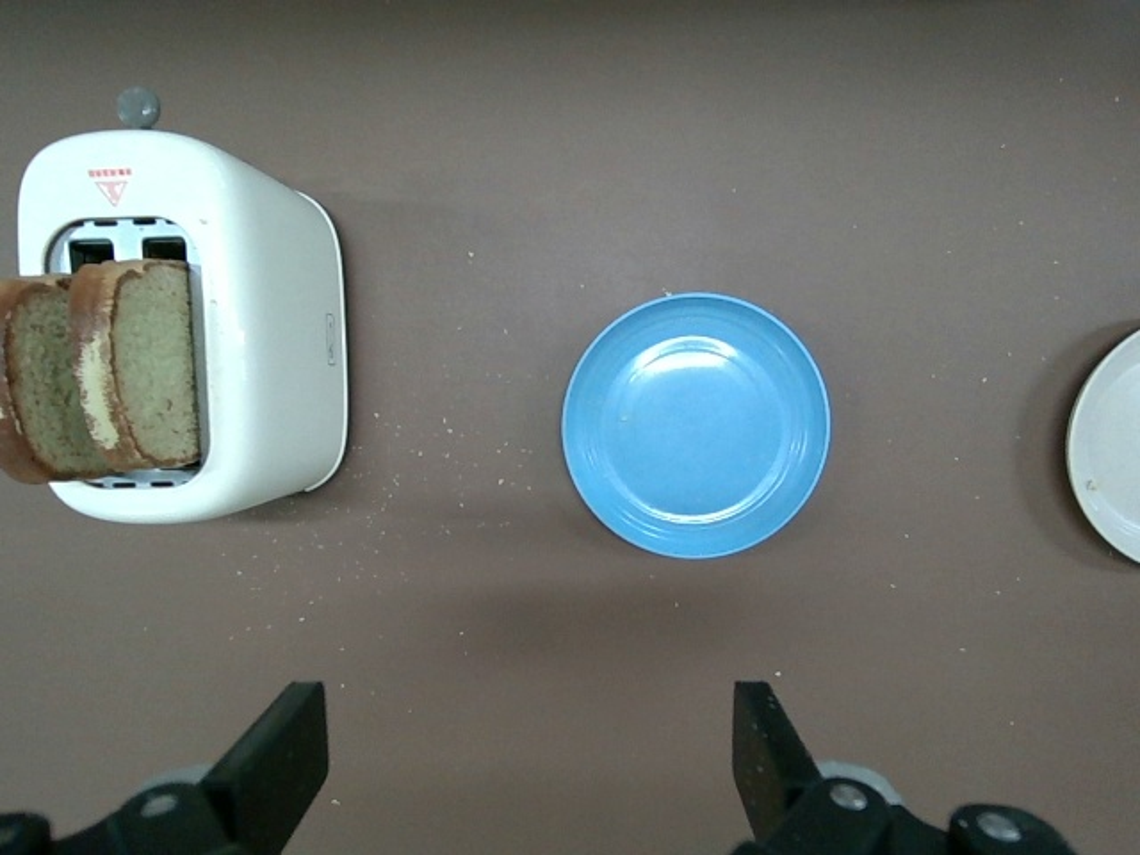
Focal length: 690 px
Which way should the camera pan to push the white toaster seen at <109, 195> out of the frame as quickly as possible: left or right?
A. left B. right
B
If this image were displayed normally, would the bread slice seen at <132, 342> show up on the right or left half?
A. left B. right
A
Which vertical line of a 3x3 composition grid lies farther from the white toaster seen at <109, 195>: right or left?
A. right B. left
A
Suppose the right side of the image were blacked out. Would the bread slice seen at <132, 342> be hidden?
A. yes B. no
B
